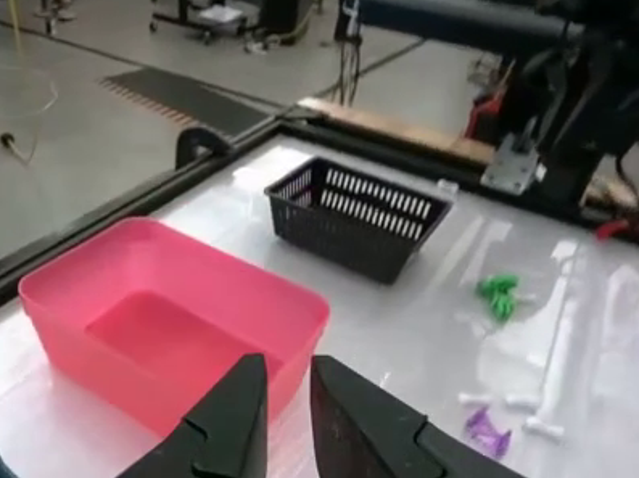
Is the pink bin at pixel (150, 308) right of the gripper or left of it? Tell me briefly.
It's left for the pink bin.
Quick check: fingertips to the pink bin, along the approach axis, how far? Tell me briefly.
It's 30.6 centimetres.
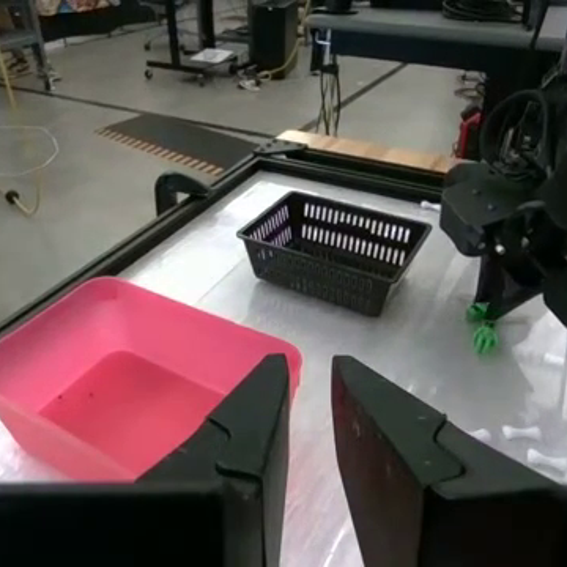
Is the pink bin at pixel (104, 380) right of the gripper or left of it? Tell me briefly.
It's left for the pink bin at pixel (104, 380).
Quick check: fingertips to the pink bin at pixel (104, 380), along the approach axis, how far? Tell me briefly.
It's 25.0 centimetres.
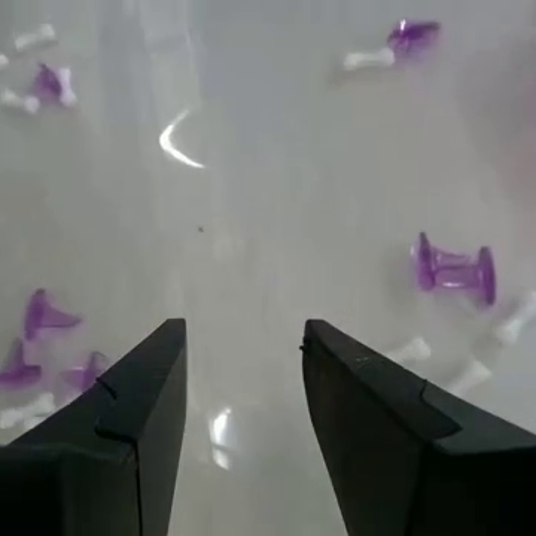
Is the white bone at pixel (532, 304) right of the gripper or left of it? Tell me briefly.
It's right for the white bone at pixel (532, 304).
Quick check: fingertips to the white bone at pixel (532, 304), along the approach axis, how far? Tell me briefly.
It's 7.4 centimetres.
